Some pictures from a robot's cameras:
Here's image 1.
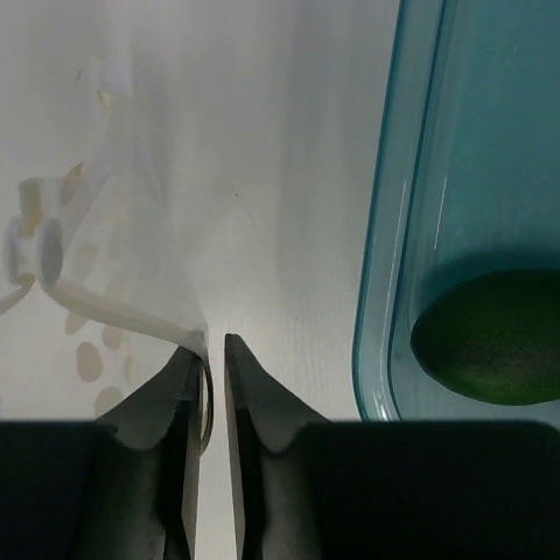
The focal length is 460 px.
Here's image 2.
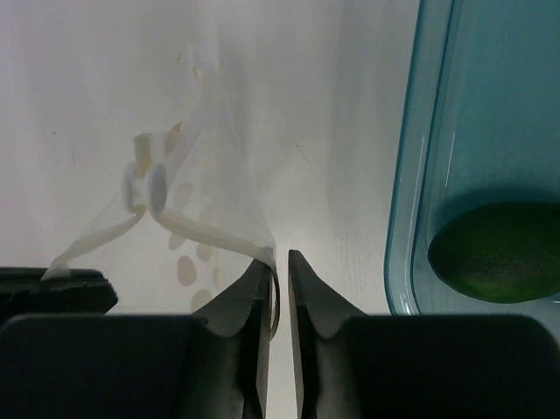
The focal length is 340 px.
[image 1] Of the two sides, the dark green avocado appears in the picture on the right.
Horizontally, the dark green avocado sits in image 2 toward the right.
